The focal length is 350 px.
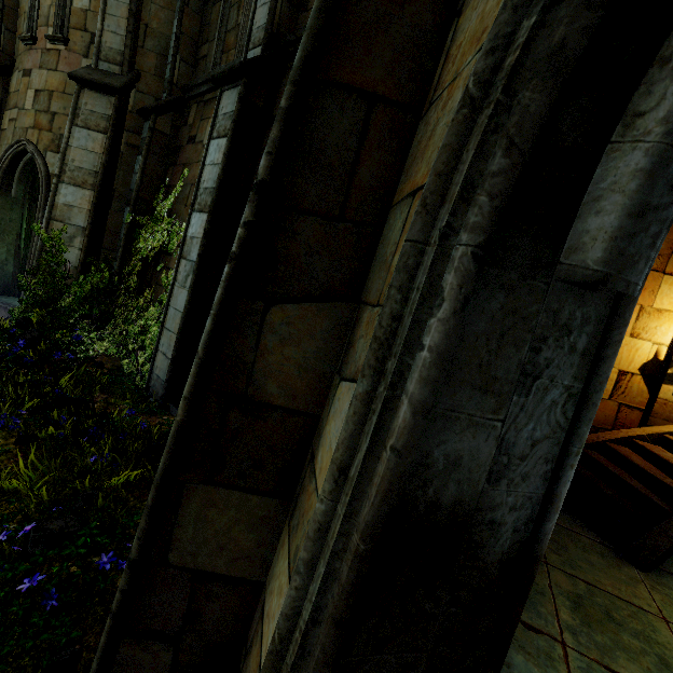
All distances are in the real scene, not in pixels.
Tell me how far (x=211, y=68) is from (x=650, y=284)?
9.59 meters

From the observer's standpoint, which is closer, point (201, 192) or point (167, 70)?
point (201, 192)

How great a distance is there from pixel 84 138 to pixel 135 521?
7708 mm

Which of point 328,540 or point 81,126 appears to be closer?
point 328,540

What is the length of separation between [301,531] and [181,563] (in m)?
0.92

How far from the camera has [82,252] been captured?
23.4 feet

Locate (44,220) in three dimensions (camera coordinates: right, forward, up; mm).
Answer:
(-5924, 7068, 2348)

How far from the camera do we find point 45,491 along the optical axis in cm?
291

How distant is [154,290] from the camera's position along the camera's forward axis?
7.37 m

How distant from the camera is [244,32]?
20.9 ft

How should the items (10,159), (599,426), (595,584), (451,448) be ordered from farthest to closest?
(10,159)
(599,426)
(595,584)
(451,448)

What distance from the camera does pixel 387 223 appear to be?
1.69 m

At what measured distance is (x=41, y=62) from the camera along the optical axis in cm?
776

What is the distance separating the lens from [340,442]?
3.43 feet

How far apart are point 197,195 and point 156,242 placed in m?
2.85

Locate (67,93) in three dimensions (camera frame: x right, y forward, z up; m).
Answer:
(-5.89, 7.61, 5.33)

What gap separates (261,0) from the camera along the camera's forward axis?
520cm

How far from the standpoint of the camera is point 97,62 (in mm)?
7195

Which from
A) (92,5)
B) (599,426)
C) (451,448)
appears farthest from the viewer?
(92,5)

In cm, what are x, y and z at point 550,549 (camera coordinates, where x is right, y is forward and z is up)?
(270, 433, -269)

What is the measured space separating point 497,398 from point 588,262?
0.40m

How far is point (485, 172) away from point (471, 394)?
548 millimetres

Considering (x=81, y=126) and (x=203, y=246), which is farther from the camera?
(x=81, y=126)
